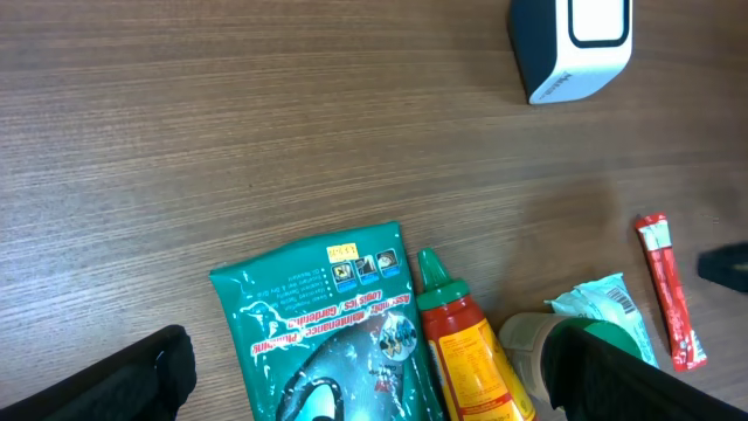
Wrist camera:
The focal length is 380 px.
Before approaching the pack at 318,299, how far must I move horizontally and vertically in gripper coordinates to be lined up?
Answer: Move the gripper 3.9 centimeters left and 9.8 centimeters down.
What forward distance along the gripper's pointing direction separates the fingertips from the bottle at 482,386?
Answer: Close to 10.6 centimeters.
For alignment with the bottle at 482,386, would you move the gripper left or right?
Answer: Easy: right.
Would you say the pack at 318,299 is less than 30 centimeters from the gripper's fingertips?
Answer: Yes.
